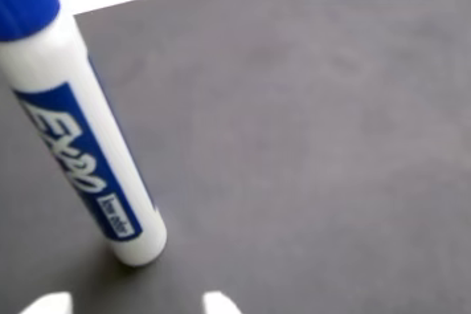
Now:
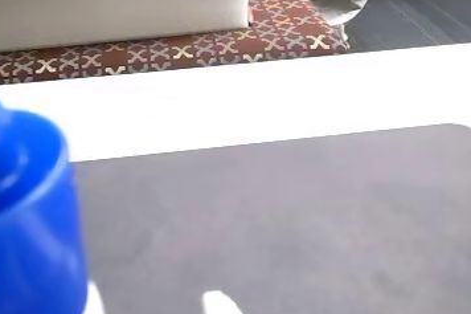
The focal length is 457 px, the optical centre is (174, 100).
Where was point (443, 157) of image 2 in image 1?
out of view
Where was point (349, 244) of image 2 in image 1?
[316, 40]
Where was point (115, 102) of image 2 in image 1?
out of view
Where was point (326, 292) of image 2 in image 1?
[295, 77]
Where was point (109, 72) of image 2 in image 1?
out of view
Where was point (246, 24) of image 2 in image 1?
out of view
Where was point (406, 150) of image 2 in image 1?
out of view
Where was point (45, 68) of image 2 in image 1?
out of view
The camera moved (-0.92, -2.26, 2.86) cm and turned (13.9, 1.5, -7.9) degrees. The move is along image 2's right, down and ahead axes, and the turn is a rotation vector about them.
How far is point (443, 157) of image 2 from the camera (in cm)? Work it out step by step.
Match in image 1: out of view, so can't triangulate
Estimated depth ≈ 20.5 cm
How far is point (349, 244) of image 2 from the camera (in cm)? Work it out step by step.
Match in image 1: (316, 40)
Lens distortion: small
Corrected for the turn = (316, 40) rotated by (-13.9, -1.5, 7.9) degrees = (303, 170)
Disparity in y = 170 - 244 = -74 px
Pixels from centre = 170 - 100 = 70 px
Depth = (focal length × move down - pixels from centre × move ahead) / disparity = (457 × (-2.26) - 70 × 2.86) / (-74) = (-1032.82 - 200.2) / (-74) = -1233.02 / (-74) = 16.7 cm
